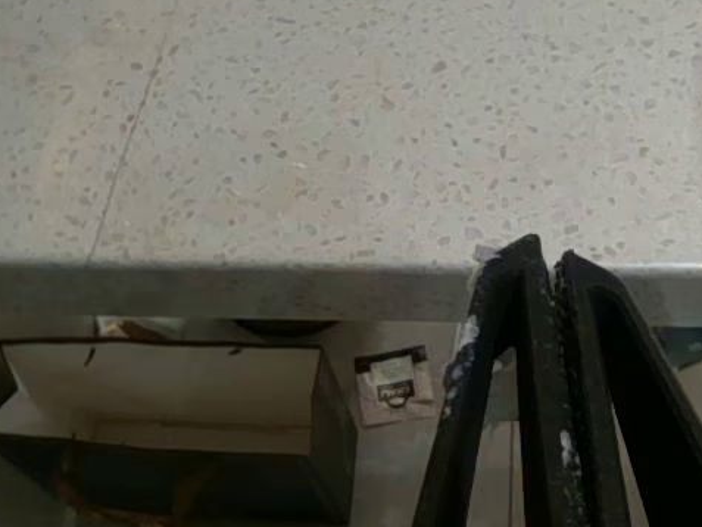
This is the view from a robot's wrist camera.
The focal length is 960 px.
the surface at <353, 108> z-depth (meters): 0.33
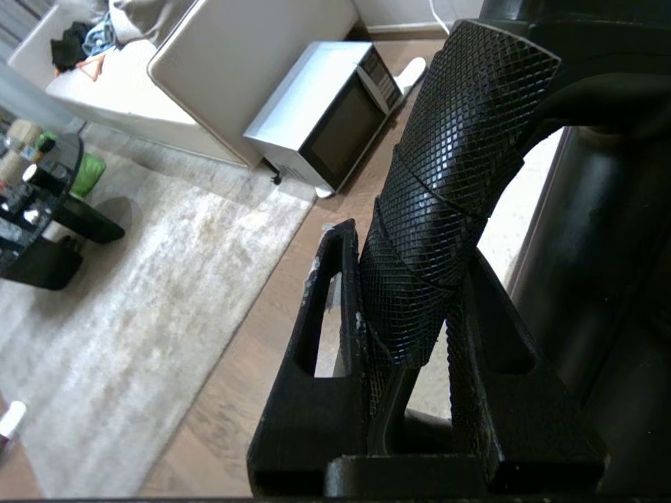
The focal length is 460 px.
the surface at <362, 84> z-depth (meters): 1.60
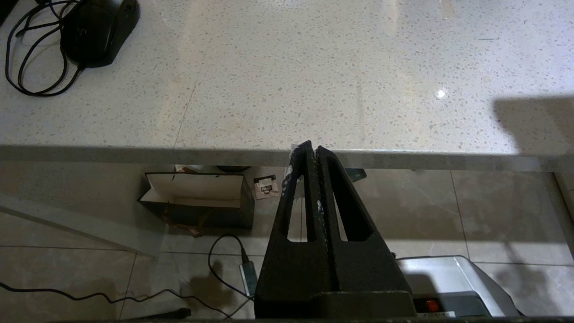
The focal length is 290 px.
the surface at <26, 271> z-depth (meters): 1.09
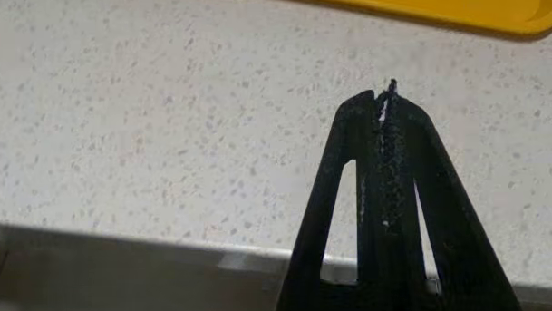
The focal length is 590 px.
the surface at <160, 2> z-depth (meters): 0.35
